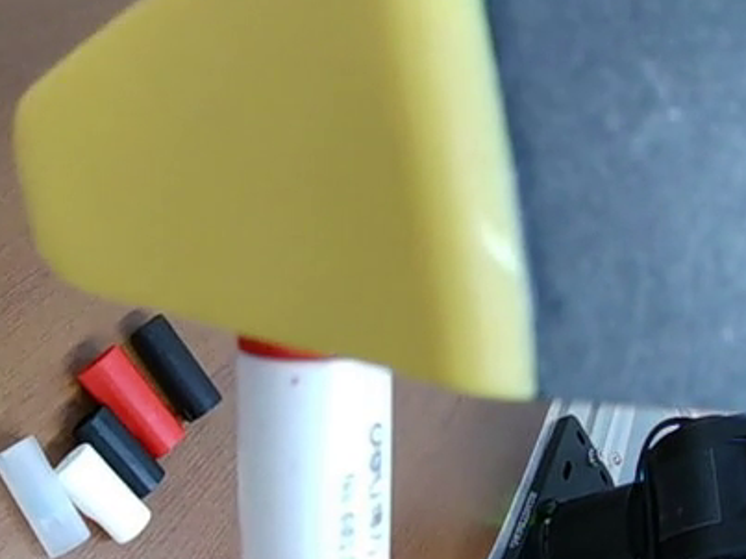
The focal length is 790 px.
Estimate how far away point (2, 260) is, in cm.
24.7
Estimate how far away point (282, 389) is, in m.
0.072
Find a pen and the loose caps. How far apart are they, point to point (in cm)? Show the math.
Pen: at (317, 537), depth ≈ 7.4 cm
Loose caps: at (121, 448), depth ≈ 24.3 cm
Difference across the image ≈ 6.7 cm
Depth difference = 24.3 - 7.4 = 16.9 cm
Distance = √(difference across the image² + depth difference²) = √(6.7² + 16.9²) = 18.2 cm
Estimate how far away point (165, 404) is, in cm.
27.3
